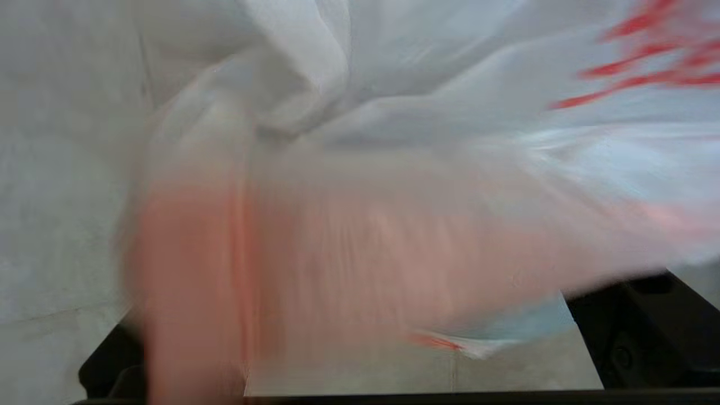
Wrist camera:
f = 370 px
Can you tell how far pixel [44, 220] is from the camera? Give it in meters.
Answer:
around 0.316 meters
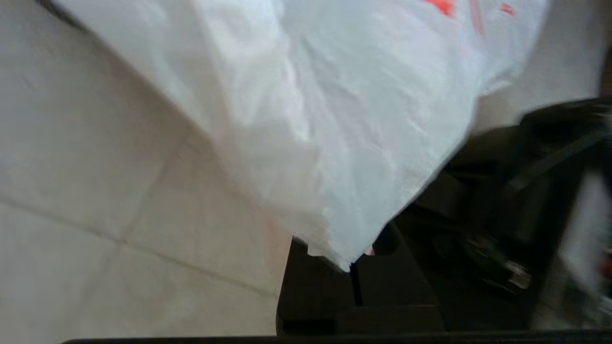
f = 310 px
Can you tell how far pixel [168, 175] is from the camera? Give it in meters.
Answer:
around 0.315 meters
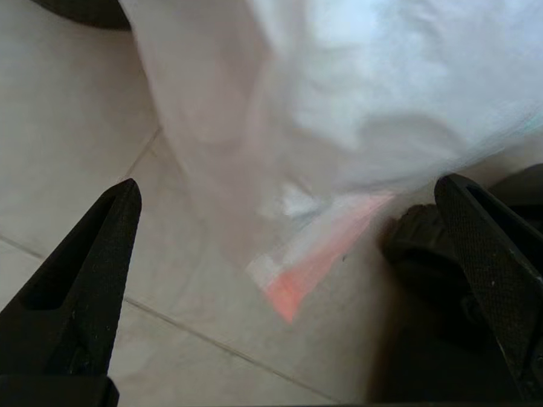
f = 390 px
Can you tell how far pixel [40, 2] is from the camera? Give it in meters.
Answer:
around 0.269 meters
